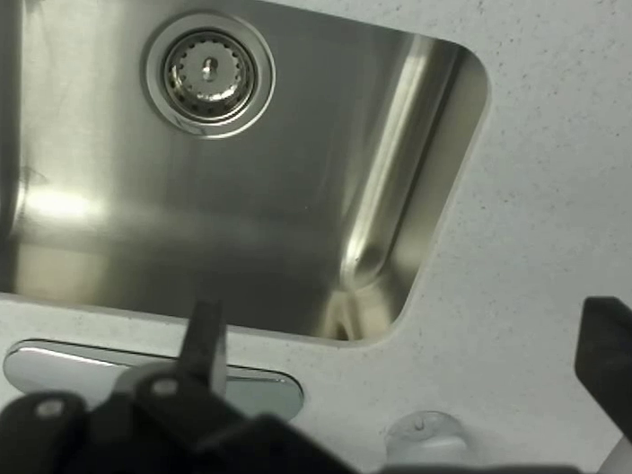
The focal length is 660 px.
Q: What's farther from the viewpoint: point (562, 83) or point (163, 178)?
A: Point (163, 178).
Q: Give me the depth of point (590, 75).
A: About 458 millimetres.
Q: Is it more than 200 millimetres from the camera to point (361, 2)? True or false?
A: True.
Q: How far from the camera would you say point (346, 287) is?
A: About 680 millimetres.
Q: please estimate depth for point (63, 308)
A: About 520 millimetres.
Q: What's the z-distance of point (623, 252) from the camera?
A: About 538 millimetres.
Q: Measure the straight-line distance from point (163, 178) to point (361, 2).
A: About 299 millimetres.
